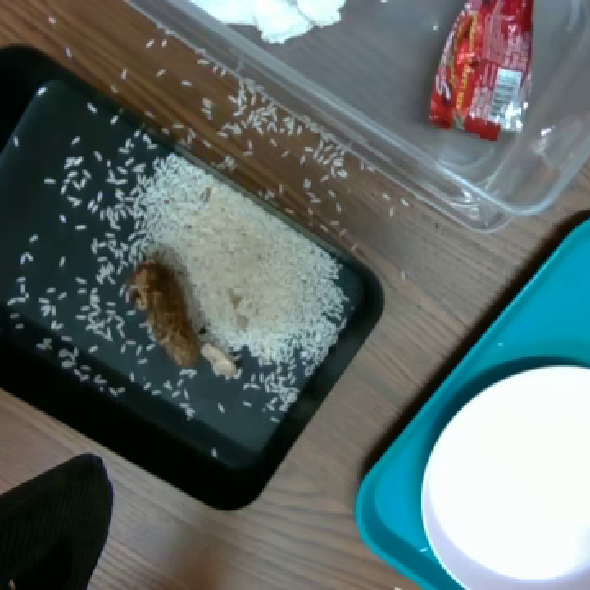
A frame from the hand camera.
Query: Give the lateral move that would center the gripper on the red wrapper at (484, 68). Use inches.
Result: Best guess: 2.7 inches right.
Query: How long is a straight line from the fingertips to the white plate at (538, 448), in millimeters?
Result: Looks like 326 millimeters.
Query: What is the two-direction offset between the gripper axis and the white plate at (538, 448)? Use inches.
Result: Go 4.9 inches right and 7.8 inches down.
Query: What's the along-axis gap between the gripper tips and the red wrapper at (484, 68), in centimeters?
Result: 27.9 centimeters ahead.
